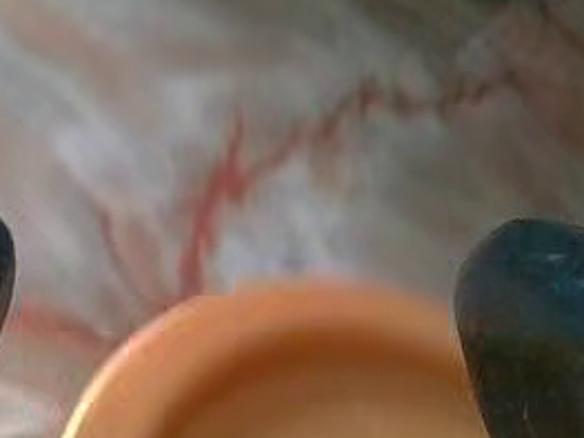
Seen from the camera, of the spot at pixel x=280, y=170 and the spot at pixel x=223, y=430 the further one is the spot at pixel x=280, y=170.
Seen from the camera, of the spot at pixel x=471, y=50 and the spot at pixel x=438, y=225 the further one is the spot at pixel x=471, y=50.
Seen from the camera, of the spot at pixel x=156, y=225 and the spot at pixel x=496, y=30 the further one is the spot at pixel x=496, y=30.
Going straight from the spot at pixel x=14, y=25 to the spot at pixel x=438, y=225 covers 16.0 cm.
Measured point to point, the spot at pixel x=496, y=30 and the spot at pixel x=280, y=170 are 28.5 cm apart.
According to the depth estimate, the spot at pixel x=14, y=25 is 26.9 cm from the camera.
